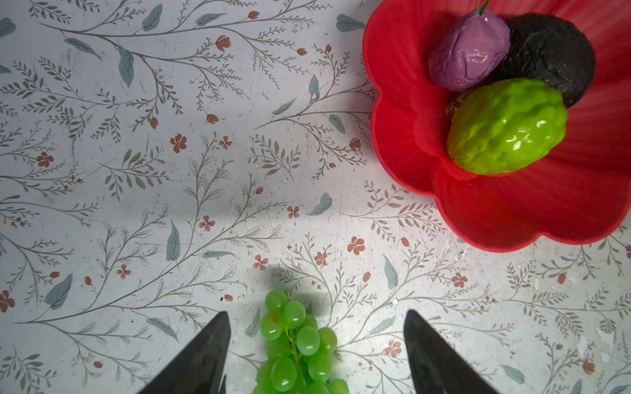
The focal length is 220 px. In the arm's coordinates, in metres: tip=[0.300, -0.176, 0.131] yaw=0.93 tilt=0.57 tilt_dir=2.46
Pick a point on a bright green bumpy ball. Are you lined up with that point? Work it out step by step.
Bright green bumpy ball: pixel (509, 120)
Going straight down, the gripper lands at: (310, 268)
Gap right in the image ≈ 0.141 m
Gap up in the image ≈ 0.107 m
Image right, in the arm's axes = (cos(yaw), sin(yaw)) = (cos(0.93), sin(0.93)) = (0.598, 0.802)
Image up, in the arm's axes = (-sin(yaw), cos(yaw)) = (-0.802, 0.598)
Move = gap right · image right + gap up · image up = 0.141 · (0.598, 0.802) + 0.107 · (-0.802, 0.598) = (-0.001, 0.177) m
New position = tip + move = (0.300, -0.176) + (-0.001, 0.177) = (0.299, 0.001) m
Length of the move = √((-0.001)² + 0.177²) = 0.177 m
Lined up (within 0.02 m)? 0.177 ≥ 0.02, so no
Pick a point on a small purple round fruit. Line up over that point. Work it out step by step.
Small purple round fruit: pixel (474, 47)
Going straight down, the gripper lands at: (310, 268)
Gap right in the image ≈ 0.131 m
Gap up in the image ≈ 0.171 m
Image right, in the arm's axes = (cos(yaw), sin(yaw)) = (cos(0.93), sin(0.93)) = (0.598, 0.802)
Image up, in the arm's axes = (-sin(yaw), cos(yaw)) = (-0.802, 0.598)
Move = gap right · image right + gap up · image up = 0.131 · (0.598, 0.802) + 0.171 · (-0.802, 0.598) = (-0.059, 0.207) m
New position = tip + move = (0.300, -0.176) + (-0.059, 0.207) = (0.241, 0.031) m
Length of the move = √((-0.059)² + 0.207²) = 0.215 m
Lined up before moving (within 0.02 m)? 0.215 ≥ 0.02, so no
